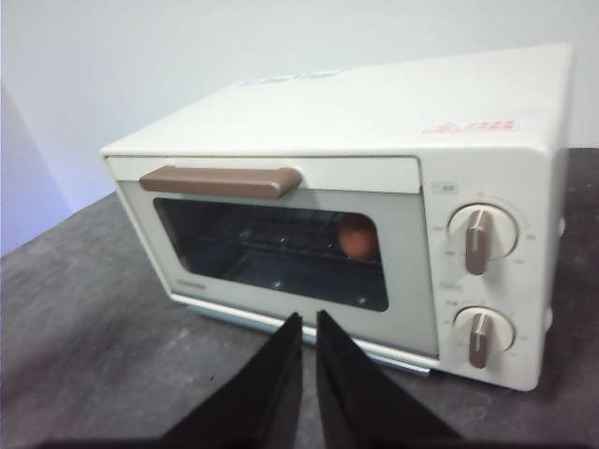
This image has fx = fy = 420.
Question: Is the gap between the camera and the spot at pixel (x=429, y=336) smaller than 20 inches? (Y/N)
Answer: Y

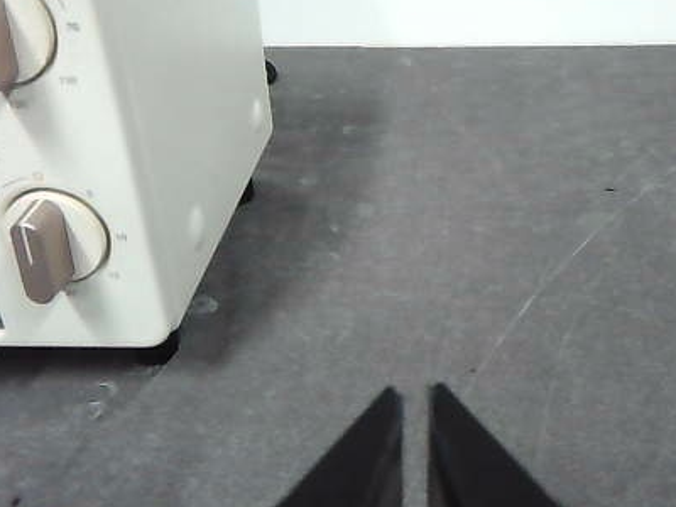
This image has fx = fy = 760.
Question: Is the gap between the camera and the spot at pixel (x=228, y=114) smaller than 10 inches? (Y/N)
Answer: N

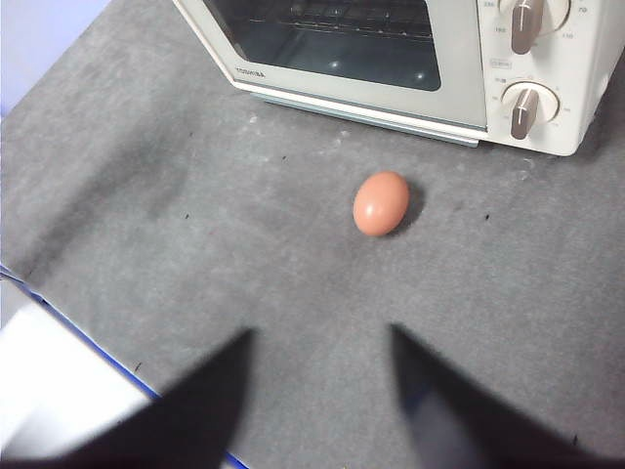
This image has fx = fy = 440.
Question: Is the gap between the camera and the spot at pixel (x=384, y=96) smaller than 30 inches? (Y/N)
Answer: Y

